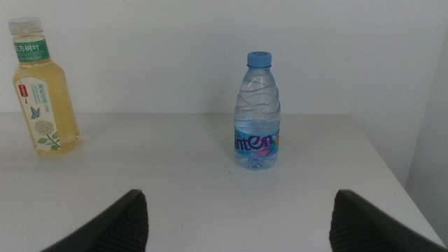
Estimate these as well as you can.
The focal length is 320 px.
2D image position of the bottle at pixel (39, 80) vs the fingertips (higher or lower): Higher.
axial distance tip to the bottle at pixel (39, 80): 34.9 cm.
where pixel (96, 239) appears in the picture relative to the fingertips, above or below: Below.
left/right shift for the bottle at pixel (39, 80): 27.2 cm left.
